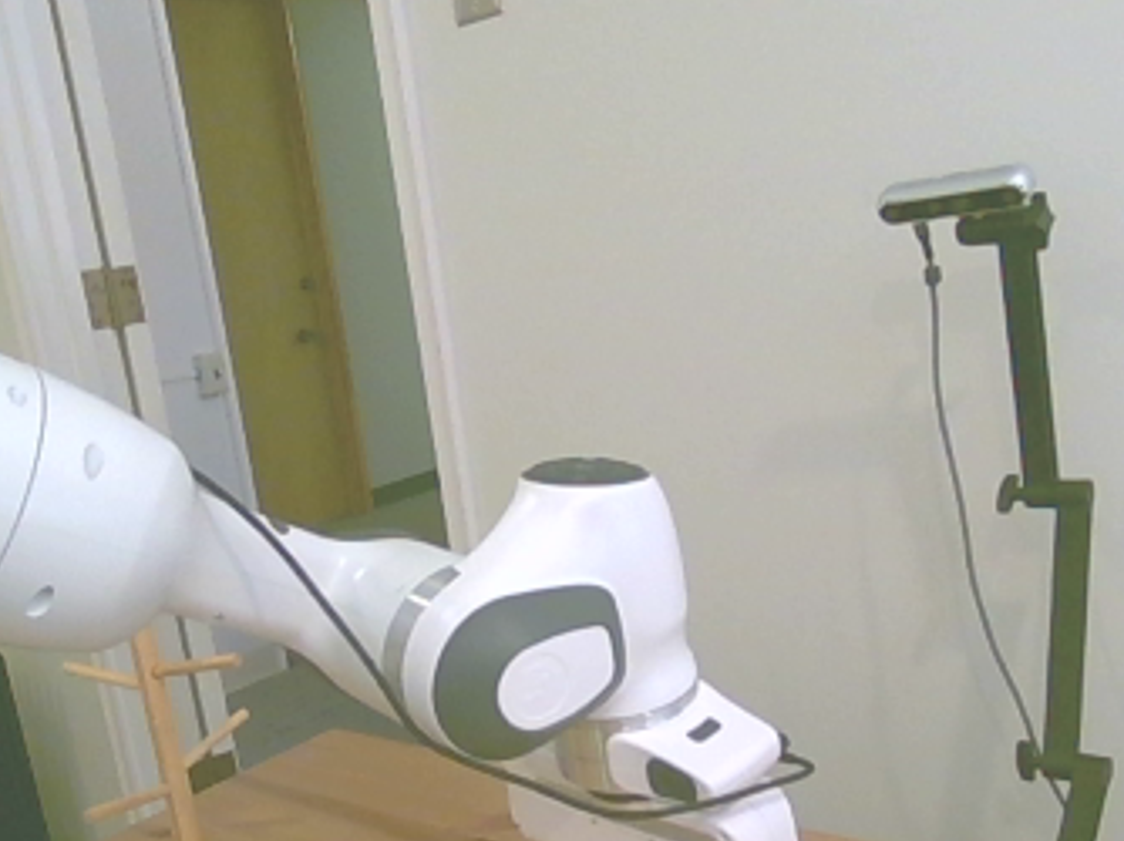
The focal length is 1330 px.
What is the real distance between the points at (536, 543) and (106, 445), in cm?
22.9
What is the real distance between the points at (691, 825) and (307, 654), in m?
0.23
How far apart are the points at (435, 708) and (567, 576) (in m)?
0.09
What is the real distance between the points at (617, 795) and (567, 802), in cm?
6.3
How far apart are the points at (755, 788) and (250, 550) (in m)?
0.29
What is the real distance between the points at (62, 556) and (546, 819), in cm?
40.8
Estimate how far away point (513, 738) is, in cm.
63.9
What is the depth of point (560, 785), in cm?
79.8
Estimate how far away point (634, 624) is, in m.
0.69
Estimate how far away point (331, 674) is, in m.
0.71
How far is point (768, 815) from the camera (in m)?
0.70
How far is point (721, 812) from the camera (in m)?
0.69
